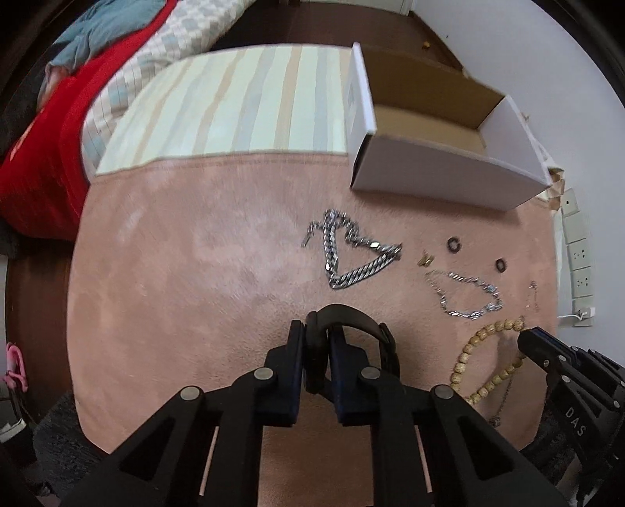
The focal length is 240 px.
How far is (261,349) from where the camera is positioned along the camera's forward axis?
0.175 m

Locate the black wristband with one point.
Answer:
[363, 324]

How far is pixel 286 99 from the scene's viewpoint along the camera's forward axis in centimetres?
22.0

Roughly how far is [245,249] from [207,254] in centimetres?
3.4

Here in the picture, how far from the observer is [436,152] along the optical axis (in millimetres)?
137

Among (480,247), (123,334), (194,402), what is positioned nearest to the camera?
(194,402)

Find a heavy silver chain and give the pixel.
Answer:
[352, 254]

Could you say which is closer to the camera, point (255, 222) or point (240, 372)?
point (240, 372)

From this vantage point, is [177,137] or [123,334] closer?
[123,334]

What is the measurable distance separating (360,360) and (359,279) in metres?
0.104

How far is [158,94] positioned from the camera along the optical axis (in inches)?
8.59

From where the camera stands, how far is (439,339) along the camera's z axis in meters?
0.184

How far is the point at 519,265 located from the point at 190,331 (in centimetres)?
34.5

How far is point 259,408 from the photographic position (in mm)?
67

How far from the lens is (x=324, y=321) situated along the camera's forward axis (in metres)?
0.110

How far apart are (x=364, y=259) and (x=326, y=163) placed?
0.094 meters

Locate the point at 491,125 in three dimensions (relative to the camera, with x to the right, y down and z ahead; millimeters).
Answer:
(203, -158, 182)

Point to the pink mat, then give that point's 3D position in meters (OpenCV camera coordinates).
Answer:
(176, 293), at (-0.117, 0.024, 0.178)

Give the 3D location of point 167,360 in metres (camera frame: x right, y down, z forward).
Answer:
(-0.127, 0.083, 0.167)

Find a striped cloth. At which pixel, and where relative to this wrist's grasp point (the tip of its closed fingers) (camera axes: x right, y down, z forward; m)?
(234, 105), offset (-0.089, -0.213, 0.085)

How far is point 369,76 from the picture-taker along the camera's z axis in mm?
179
